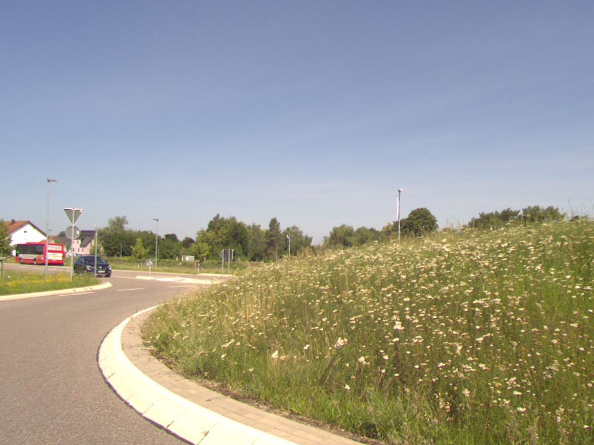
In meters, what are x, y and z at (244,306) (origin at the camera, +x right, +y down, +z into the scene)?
(-0.81, 1.27, 7.63)

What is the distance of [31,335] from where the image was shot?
9408mm

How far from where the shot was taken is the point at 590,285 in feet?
15.2

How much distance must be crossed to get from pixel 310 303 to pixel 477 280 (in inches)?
87.8

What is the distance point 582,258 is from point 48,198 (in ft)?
114

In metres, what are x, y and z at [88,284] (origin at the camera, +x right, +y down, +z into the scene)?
(-9.85, 2.87, 23.80)

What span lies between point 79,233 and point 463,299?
21595 mm

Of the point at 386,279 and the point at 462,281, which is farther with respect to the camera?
the point at 386,279

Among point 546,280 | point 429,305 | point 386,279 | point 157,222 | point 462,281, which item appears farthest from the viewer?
point 157,222

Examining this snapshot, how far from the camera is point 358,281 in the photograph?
695cm

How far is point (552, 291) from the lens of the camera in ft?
16.3

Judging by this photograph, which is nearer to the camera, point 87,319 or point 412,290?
point 412,290

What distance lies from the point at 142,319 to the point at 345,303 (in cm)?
551

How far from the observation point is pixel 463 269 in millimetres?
6160

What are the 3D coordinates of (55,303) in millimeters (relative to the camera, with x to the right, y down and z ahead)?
(-7823, 2571, 16390)

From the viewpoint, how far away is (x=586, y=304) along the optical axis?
466 centimetres

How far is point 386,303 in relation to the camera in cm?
610

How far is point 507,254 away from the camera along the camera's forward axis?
6731 mm

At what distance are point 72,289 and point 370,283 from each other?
60.4 ft

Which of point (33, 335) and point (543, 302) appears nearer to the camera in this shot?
point (543, 302)

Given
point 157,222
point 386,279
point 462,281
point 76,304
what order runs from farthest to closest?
point 157,222 → point 76,304 → point 386,279 → point 462,281

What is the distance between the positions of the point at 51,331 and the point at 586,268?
9314 mm

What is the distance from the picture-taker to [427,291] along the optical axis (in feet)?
18.9
